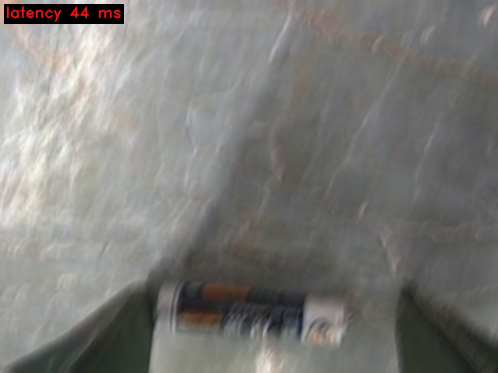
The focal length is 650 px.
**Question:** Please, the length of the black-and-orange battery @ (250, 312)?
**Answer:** 4.4 cm.

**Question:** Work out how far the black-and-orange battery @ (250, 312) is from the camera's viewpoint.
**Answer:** 14.5 cm.

